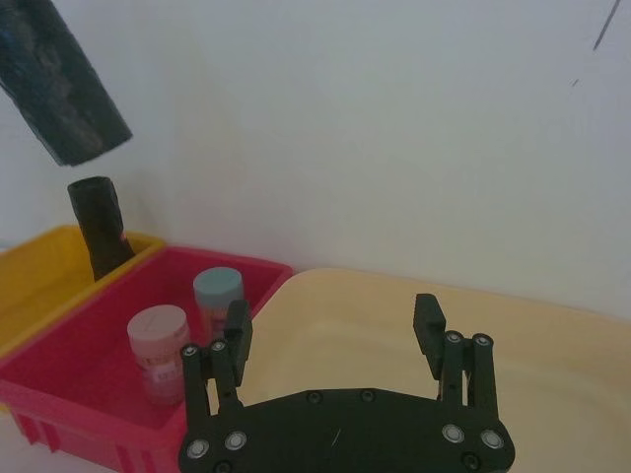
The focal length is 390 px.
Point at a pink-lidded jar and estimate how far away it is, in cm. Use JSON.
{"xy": [159, 330], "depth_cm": 32.6}
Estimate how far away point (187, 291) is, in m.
0.498
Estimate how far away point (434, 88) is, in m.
0.332
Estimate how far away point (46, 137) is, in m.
0.233
